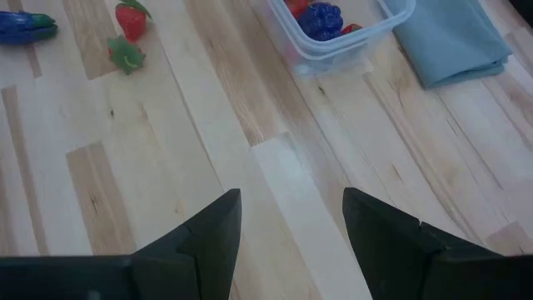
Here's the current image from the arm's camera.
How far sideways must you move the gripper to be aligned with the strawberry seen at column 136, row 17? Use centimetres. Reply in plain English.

The left/right displacement of the strawberry seen at column 136, row 17 relative to the tool tip is 15.7 cm to the left.

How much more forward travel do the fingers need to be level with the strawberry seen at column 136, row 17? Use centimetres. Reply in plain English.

The approach depth from the fingertips to the strawberry seen at column 136, row 17 is about 23.5 cm.

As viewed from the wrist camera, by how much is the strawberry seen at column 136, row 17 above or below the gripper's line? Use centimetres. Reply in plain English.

Relative to where the jaws point in the wrist view, the strawberry seen at column 136, row 17 is 9.0 cm up.

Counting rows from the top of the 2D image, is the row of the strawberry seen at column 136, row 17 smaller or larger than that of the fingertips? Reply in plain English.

The row number is smaller for the strawberry seen at column 136, row 17.

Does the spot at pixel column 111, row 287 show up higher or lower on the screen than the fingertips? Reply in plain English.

The spot at pixel column 111, row 287 is lower in the image.

